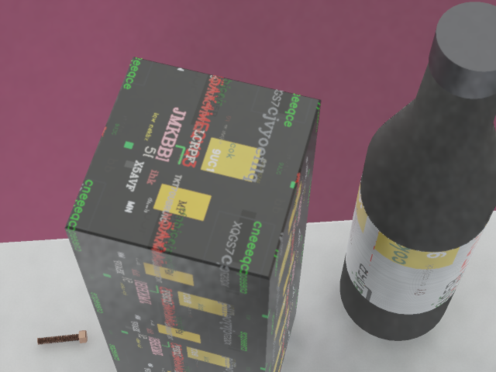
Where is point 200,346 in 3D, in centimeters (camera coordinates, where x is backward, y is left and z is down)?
(-40.8, 1.9, 6.5)

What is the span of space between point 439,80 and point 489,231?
23.1 cm

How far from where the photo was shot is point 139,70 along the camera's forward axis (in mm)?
367

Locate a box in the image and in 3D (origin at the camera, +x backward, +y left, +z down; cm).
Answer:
(196, 221), at (-33.8, 1.7, 1.2)

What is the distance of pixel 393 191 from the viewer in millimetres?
419

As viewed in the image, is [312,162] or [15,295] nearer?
[312,162]

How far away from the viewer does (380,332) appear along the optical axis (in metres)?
0.535

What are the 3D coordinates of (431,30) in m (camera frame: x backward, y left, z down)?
(-1.671, -0.303, -0.257)

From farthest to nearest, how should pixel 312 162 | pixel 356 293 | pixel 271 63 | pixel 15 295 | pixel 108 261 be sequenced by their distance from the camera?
pixel 271 63, pixel 15 295, pixel 356 293, pixel 312 162, pixel 108 261

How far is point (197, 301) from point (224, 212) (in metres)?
0.042

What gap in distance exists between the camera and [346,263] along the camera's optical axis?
0.521 meters

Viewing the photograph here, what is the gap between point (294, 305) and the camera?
51.1 cm

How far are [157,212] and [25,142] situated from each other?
127.1 centimetres

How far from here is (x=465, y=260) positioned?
466 millimetres

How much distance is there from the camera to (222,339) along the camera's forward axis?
39.3cm

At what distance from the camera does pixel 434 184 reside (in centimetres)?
40.5

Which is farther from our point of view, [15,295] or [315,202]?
[315,202]

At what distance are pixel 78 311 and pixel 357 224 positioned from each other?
0.171m
